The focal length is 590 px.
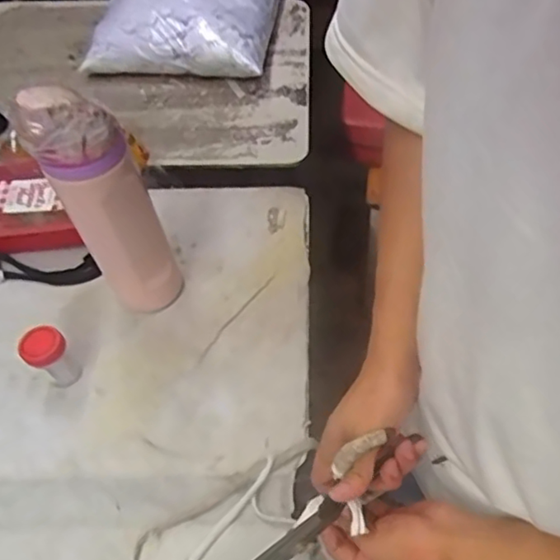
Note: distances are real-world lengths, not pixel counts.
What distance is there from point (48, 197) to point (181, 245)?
6.46 inches

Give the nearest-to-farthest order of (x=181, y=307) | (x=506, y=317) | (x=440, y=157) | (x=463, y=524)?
(x=506, y=317)
(x=440, y=157)
(x=463, y=524)
(x=181, y=307)

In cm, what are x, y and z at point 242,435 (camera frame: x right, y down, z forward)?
(-3.8, 16.4, 61.3)

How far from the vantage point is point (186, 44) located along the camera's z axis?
3.037ft

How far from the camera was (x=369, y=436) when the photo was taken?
0.42 meters

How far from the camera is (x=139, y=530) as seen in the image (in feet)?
1.85

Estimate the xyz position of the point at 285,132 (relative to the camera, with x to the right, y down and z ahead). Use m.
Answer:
(0.012, -0.212, 0.893)

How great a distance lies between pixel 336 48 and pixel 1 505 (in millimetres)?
527

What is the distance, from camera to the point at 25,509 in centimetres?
59.1

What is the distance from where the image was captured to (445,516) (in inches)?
17.80

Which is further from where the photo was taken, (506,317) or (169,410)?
(169,410)

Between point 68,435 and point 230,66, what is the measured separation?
583mm

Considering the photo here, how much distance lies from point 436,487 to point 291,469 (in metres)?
0.15

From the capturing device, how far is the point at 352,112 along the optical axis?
1254 mm

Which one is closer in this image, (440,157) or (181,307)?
(440,157)

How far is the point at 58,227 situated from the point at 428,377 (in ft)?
1.65

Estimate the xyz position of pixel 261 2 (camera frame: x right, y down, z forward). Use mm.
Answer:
(-24, -435, 996)

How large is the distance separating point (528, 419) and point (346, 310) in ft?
4.69

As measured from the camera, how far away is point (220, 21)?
94.3 centimetres

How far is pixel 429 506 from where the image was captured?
1.552 feet

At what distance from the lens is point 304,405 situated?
624 millimetres

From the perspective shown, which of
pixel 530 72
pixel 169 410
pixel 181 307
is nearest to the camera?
pixel 530 72
